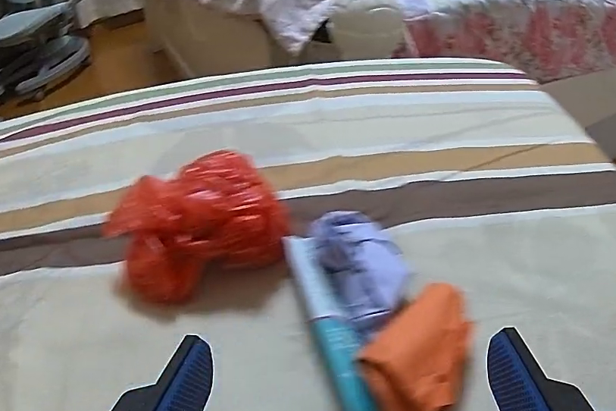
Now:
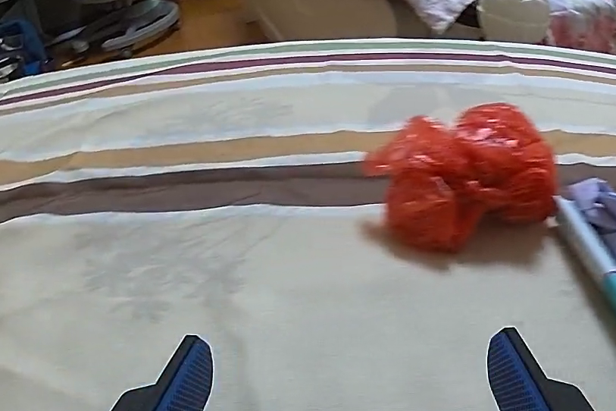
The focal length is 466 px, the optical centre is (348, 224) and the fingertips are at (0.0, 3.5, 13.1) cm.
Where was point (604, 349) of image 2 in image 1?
[318, 397]
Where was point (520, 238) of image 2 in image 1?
[253, 282]
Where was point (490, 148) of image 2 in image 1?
[194, 202]
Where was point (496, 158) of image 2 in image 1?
[200, 211]
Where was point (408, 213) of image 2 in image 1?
[133, 271]
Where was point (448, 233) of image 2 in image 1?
[167, 287]
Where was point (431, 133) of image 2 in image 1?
[149, 193]
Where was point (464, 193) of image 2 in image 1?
[175, 248]
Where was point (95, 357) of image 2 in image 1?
out of view
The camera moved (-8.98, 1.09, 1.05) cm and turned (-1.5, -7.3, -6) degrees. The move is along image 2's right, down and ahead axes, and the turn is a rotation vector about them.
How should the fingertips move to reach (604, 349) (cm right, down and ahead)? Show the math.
Match in image 1: (318, 397)
Lens distortion: too large to triangulate
Depth ≈ 14.8 cm
Right of the camera ≈ 9.4 cm
Down from the camera ≈ 4.6 cm
Offset = (right, down, depth) - fingertips = (9.4, 4.6, 14.8) - (0.0, 3.5, 13.1) = (9.4, 1.1, 1.7) cm
Is that point where the fingertips would close? no
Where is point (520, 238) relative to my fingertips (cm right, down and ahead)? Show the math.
Match in image 1: (253, 282)
Lens distortion: small
Corrected for the turn = (253, 282) rotated by (1.5, 7.3, 6) degrees = (309, 262)
Parallax in x = 309 - 520 = -211 px
Pixels from centre = 309 - 348 = -39 px
Depth = (focal length · move right - pixels from centre · move ahead) / parallax = (466 · (-8.98) - (-39) · 1.05) / (-211) = (-4184.68 - (-40.95)) / (-211) = -4143.73 / (-211) = 19.6 cm
Right of the camera ≈ 7.6 cm
Down from the camera ≈ 0.6 cm
Offset = (right, down, depth) - fingertips = (7.6, 0.6, 19.6) - (0.0, 3.5, 13.1) = (7.6, -2.9, 6.5) cm
Is that point where the fingertips would close? no
